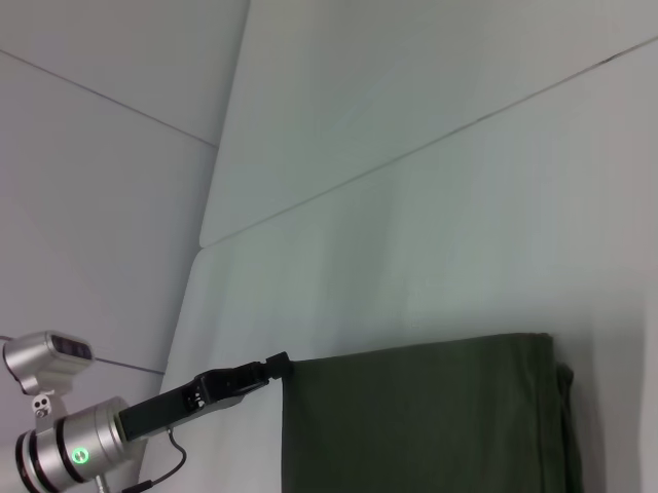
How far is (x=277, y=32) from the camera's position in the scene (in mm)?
1009

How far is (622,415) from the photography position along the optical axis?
0.34 metres

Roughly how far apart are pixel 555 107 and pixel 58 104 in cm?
78.3

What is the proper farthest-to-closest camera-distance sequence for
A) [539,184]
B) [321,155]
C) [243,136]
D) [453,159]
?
1. [243,136]
2. [321,155]
3. [453,159]
4. [539,184]

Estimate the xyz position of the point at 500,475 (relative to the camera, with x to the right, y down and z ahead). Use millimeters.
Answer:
(91, 126, 348)

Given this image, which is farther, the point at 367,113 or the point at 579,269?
the point at 367,113

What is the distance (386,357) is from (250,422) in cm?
29.5

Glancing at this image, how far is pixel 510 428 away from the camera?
351 millimetres

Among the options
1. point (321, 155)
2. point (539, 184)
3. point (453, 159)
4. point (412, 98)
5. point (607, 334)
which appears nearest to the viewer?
point (607, 334)

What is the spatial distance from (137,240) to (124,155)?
140mm

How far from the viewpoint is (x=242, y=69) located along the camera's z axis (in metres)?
1.10

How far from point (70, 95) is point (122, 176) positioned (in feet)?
0.47

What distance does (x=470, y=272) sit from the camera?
0.47 meters

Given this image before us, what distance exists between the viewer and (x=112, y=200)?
3.237 feet

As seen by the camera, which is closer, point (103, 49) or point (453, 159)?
point (453, 159)

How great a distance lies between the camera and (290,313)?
680 millimetres

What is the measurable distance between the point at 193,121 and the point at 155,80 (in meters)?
0.09

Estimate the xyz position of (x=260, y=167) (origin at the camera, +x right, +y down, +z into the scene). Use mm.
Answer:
(-107, -115, 889)

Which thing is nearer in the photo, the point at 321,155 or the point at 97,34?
the point at 321,155

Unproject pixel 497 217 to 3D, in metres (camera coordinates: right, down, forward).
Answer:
(0.119, -0.023, 0.461)

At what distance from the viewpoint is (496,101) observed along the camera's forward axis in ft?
1.65

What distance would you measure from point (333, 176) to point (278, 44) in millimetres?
389

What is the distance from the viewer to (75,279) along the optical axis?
3.069ft
